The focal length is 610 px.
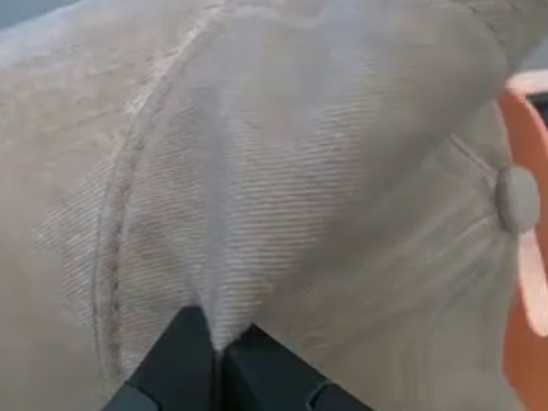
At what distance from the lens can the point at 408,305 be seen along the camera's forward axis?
0.419 feet

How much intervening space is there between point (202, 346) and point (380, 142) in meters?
0.048

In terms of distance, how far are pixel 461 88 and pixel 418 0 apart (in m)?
0.017

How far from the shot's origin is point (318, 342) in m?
0.118

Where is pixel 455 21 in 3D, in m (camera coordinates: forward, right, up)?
(0.113, 0.030, 0.032)

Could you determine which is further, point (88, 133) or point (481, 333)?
point (481, 333)

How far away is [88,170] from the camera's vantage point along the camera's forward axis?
0.115 meters

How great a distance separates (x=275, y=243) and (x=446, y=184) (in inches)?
1.78

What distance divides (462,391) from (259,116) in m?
0.076

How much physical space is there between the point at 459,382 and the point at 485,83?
0.207 ft

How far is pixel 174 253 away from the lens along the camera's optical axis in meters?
0.110

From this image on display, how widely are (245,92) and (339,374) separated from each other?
5.7cm

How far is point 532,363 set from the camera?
27.4 centimetres

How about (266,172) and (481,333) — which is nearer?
(266,172)

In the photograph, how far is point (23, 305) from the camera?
0.381 ft

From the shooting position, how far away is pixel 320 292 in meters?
0.117

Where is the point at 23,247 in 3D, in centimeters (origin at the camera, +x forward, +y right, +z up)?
(11.6, -5.1, -0.8)

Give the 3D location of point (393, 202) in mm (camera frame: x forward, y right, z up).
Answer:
(123, 22, 0)

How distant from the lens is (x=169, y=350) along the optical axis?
8.4cm

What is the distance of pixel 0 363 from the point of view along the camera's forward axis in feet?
0.387

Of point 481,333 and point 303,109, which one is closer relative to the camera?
point 303,109
